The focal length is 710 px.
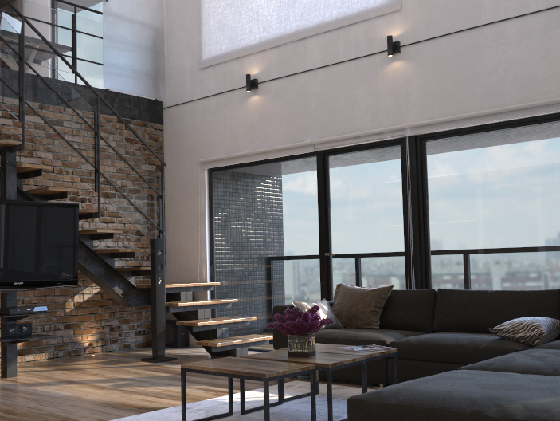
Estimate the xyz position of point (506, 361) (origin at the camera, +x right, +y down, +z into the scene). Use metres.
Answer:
(1.17, 0.79, 3.74)

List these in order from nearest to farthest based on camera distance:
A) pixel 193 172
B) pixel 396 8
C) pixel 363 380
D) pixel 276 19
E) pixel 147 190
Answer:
pixel 363 380 < pixel 396 8 < pixel 147 190 < pixel 276 19 < pixel 193 172

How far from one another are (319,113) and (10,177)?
3017mm

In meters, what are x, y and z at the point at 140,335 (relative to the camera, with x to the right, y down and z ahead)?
(-1.61, 1.44, 8.07)

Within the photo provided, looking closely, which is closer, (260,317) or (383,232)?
(383,232)

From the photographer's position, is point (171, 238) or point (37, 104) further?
point (171, 238)

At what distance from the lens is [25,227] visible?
5958mm

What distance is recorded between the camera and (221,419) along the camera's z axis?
4.13 metres

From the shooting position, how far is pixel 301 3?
7302mm

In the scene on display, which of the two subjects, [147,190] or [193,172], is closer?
[147,190]

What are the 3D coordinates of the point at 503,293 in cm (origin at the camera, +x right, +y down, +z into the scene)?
(166, 62, 540)

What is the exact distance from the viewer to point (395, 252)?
6.60 m

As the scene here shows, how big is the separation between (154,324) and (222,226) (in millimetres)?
1558

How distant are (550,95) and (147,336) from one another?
16.4ft

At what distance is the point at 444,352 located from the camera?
15.9 ft

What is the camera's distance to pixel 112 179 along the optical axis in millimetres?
6721

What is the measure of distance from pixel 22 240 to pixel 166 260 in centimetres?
267

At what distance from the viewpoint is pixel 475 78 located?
6.10 meters

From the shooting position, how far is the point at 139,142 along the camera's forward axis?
27.1 ft

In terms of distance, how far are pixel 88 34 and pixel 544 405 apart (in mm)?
6706

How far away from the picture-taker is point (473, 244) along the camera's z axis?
6.13 m

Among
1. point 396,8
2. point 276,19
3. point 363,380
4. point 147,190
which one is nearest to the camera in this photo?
point 363,380

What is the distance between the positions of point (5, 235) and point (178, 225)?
9.05ft
